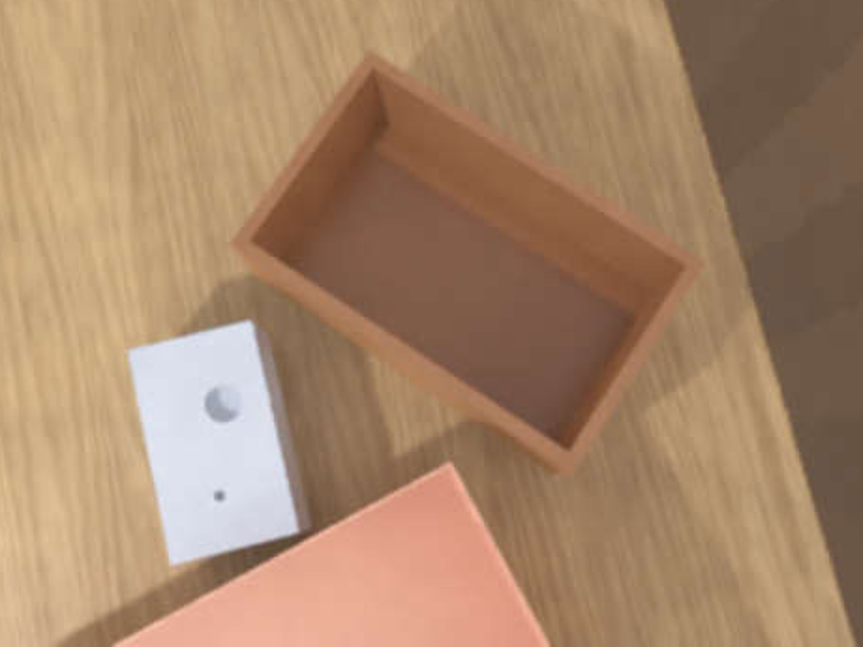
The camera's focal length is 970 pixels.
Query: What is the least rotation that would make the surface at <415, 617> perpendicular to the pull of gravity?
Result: 0 degrees
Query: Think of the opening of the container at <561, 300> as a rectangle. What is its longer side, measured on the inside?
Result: 18.0 centimeters
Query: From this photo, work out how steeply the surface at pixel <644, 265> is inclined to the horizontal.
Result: 90 degrees
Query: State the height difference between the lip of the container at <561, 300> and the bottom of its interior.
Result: 6.7 centimeters
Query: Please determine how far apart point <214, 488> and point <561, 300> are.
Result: 20.6 centimeters
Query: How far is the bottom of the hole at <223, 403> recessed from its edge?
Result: 0.8 centimeters
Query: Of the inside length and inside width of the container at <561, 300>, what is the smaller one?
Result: 10.5 centimeters
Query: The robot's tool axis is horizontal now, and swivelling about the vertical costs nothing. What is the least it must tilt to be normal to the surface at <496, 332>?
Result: 90 degrees
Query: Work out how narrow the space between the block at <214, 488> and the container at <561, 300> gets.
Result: 2.2 centimeters
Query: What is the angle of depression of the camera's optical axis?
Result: 81 degrees
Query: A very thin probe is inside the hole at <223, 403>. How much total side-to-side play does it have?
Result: 1.9 centimeters
